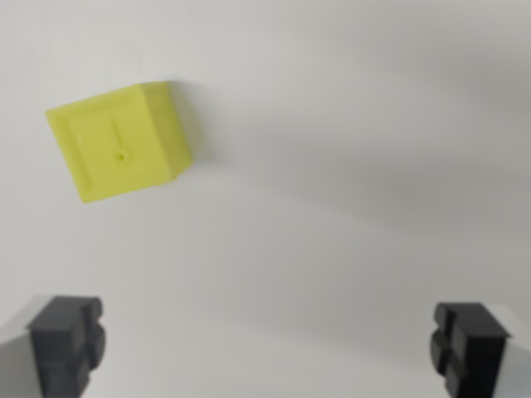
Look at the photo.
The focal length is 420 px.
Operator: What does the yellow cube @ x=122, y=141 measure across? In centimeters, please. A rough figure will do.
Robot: approximately 7 centimetres
